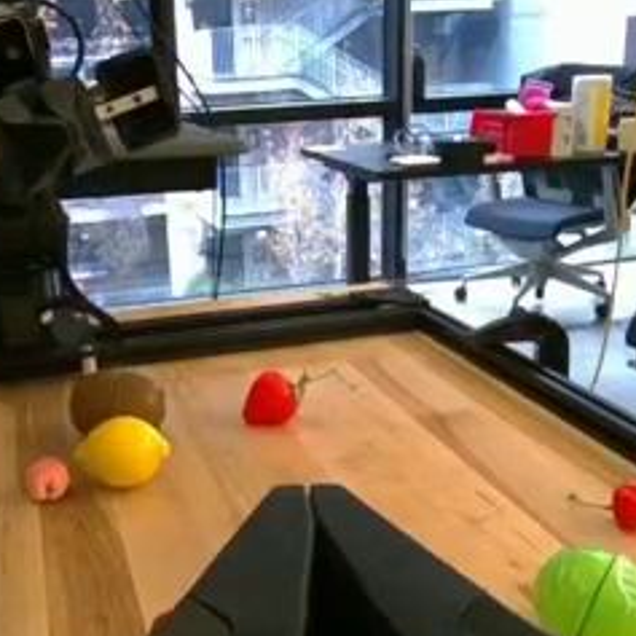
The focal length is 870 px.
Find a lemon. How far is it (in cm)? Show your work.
Location: (124, 449)
Edge pixels: (95, 479), (150, 424)
Span in pixels = √((150 - 95)² + (479 - 424)²) = 78 px
True span ≈ 4.7 cm
Depth = focal length × true span / span in pixels = 870 × 4.7 / 78 = 52.4 cm
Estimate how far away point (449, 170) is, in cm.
249.2
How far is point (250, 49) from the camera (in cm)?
350.2
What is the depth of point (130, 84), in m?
0.588
